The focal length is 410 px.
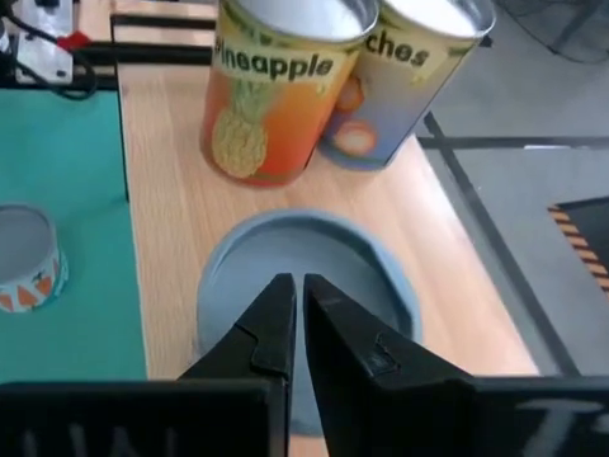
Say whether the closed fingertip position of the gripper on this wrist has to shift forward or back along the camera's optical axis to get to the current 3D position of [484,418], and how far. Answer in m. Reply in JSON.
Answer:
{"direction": "back", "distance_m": 0.074}

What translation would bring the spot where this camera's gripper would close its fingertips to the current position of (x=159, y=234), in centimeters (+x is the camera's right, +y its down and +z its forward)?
(-7.5, -1.5, 9.3)

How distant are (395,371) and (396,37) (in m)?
0.17

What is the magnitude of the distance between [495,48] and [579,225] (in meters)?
1.19

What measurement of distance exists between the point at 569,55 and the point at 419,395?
10.661 ft

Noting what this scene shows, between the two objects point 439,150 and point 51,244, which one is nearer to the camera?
point 51,244

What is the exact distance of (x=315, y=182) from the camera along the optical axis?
250 mm

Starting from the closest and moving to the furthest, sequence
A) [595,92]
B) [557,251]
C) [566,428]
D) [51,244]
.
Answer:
1. [566,428]
2. [51,244]
3. [557,251]
4. [595,92]

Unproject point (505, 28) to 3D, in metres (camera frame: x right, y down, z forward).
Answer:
(1.234, -1.234, 2.622)

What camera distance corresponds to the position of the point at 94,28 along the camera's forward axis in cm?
44.7

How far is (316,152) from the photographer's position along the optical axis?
26.2cm

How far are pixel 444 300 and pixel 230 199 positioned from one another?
0.428ft

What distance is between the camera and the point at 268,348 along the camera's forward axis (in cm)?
6.7

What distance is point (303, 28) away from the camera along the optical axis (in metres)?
0.16

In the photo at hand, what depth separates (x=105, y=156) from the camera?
0.38 m

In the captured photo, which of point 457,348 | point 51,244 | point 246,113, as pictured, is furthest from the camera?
point 51,244

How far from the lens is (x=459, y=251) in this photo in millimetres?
255

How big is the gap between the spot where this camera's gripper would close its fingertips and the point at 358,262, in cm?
6.1

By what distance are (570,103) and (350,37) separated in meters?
2.68

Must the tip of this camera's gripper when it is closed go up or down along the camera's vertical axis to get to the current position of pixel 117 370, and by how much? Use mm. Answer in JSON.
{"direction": "down", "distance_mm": 87}

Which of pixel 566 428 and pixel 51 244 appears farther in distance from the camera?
pixel 51 244

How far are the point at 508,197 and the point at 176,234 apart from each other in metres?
1.85

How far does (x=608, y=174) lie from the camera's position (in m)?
2.10

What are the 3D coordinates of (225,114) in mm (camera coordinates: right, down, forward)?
(-39, -55, 198)

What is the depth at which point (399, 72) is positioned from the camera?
0.20 metres

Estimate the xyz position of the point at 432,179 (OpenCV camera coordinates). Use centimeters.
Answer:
(8.4, -3.3, 28.1)

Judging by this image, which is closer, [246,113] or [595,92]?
[246,113]
